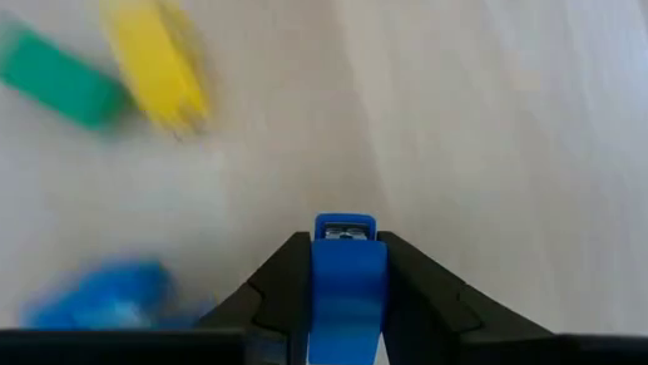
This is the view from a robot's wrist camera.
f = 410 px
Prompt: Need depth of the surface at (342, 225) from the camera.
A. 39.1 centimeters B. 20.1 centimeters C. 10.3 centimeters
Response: C.

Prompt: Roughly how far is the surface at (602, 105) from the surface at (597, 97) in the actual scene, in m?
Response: 0.003 meters

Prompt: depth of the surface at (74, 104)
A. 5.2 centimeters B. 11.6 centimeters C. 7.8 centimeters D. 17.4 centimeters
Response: B.

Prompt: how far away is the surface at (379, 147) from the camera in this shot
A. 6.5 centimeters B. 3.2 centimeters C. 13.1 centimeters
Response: C.

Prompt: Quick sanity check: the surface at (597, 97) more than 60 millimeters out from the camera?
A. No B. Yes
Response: B.

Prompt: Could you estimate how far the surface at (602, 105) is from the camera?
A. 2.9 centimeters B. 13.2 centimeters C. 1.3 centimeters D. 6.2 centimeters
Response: B.

